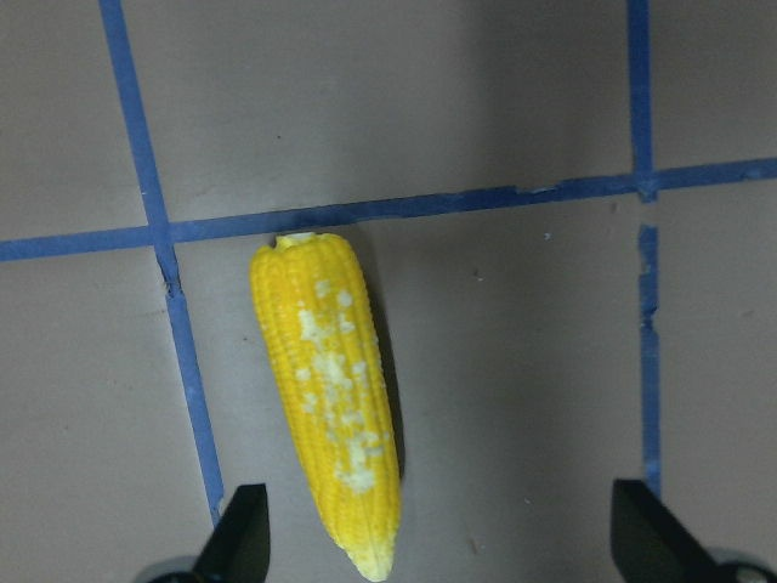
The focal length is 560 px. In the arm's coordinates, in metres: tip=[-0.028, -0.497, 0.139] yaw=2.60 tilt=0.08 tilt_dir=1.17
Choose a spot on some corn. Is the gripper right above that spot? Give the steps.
Corn: at (311, 304)
Spot straight below the gripper: (414, 355)
Error right in the image ≈ -0.044 m
Error up in the image ≈ 0.039 m
Image right, in the arm's axes = (cos(yaw), sin(yaw)) = (cos(2.60), sin(2.60)) = (-0.857, 0.516)
Image up, in the arm's axes = (-sin(yaw), cos(yaw)) = (-0.516, -0.857)
Move = error right × image right + error up × image up = -0.044 × (-0.857, 0.516) + 0.039 × (-0.516, -0.857) = (0.018, -0.056) m
Goal = tip + move = (-0.028, -0.497) + (0.018, -0.056) = (-0.010, -0.553) m
Length of the move = √(0.018² + (-0.056)²) = 0.059 m
Lined up (within 0.02 m)? 0.059 ≥ 0.02, so no
